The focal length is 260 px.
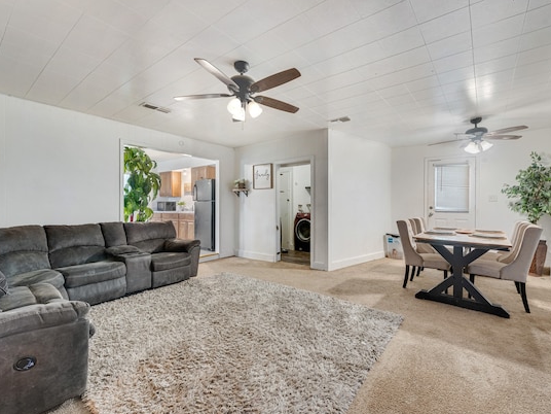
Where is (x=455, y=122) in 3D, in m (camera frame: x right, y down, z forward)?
(2.93, -1.38, 4.10)

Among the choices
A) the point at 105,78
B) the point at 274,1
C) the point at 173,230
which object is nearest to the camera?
the point at 274,1

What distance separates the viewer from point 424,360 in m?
1.95

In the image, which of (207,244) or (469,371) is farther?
(207,244)

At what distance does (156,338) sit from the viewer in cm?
233

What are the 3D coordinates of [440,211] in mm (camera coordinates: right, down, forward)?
(3574, 96, 5521)

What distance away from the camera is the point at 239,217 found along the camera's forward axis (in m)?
6.17

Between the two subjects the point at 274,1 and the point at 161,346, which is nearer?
the point at 274,1

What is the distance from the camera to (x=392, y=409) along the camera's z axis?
1.50m

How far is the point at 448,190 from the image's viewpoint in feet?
17.9

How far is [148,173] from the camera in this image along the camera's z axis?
16.2 feet

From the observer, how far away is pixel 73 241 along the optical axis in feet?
11.5

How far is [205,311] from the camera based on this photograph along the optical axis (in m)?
2.90

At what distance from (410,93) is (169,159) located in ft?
22.1

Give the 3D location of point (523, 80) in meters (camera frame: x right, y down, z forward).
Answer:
(2.69, -1.36, 2.70)

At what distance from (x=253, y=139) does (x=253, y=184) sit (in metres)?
1.01

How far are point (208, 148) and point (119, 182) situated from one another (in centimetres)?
192

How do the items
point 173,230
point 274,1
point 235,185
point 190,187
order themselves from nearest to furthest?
point 274,1 < point 173,230 < point 235,185 < point 190,187

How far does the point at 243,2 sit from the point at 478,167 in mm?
5454

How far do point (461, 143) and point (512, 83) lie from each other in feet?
8.59

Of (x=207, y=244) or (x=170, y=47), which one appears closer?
(x=170, y=47)

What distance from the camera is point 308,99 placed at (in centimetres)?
333

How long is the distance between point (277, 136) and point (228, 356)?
13.3 feet
